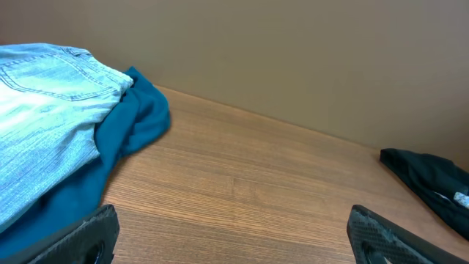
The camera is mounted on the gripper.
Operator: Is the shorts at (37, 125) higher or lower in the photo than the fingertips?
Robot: Higher.
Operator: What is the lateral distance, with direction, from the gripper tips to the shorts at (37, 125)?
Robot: 225 millimeters to the left.
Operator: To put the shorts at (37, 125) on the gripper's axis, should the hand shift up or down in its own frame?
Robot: Down.
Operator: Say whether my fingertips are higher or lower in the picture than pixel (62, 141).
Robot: Lower.
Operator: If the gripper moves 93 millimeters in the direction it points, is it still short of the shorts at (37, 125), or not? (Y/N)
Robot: Y.
